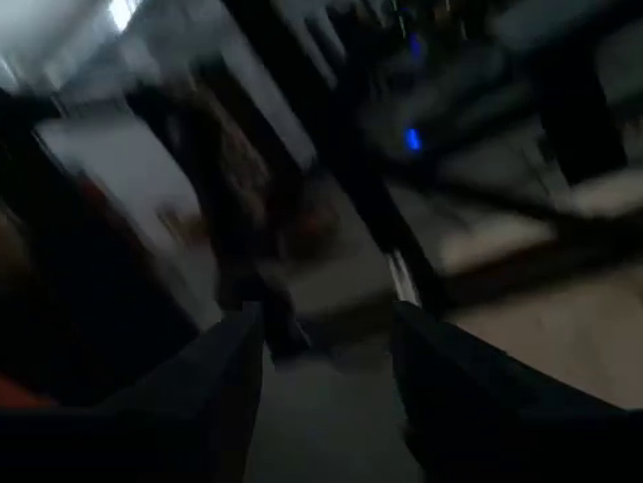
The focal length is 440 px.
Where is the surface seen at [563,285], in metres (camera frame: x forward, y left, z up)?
(0.507, -0.271, -0.049)

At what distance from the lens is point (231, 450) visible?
0.230 feet

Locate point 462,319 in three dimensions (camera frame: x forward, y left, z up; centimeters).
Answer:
(55.2, -17.4, -9.7)

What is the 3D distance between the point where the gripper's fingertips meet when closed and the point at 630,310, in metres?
0.440

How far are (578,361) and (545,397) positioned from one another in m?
0.421

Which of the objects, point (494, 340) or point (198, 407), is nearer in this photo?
point (198, 407)

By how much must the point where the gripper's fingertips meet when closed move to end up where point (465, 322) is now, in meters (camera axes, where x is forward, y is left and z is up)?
(0.435, -0.173, -0.080)

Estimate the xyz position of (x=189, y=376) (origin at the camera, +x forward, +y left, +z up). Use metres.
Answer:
(0.066, 0.021, -0.021)

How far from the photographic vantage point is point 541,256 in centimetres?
54.1

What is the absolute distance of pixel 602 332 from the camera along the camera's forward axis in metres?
0.432

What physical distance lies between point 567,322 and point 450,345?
1.471ft

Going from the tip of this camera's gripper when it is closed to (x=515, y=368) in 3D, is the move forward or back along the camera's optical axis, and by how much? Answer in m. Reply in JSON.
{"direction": "back", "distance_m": 0.036}

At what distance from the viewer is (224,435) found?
6.5 centimetres

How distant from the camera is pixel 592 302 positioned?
0.467 meters

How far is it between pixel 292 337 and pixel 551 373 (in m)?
0.367

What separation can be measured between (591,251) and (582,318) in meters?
0.086

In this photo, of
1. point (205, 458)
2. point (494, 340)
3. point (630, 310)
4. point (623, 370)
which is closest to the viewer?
point (205, 458)

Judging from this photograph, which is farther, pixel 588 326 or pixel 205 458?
pixel 588 326

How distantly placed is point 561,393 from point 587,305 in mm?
468

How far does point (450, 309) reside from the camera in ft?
1.873

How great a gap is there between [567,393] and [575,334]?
443 millimetres

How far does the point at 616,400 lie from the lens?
14.62 inches

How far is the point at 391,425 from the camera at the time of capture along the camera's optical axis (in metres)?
0.479

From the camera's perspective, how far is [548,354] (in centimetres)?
44.3

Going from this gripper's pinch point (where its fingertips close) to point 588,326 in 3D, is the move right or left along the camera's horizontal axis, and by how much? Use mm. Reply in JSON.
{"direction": "right", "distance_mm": 260}

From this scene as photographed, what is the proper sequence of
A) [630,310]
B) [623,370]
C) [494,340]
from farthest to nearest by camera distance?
[494,340], [630,310], [623,370]

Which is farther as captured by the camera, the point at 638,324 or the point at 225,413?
the point at 638,324
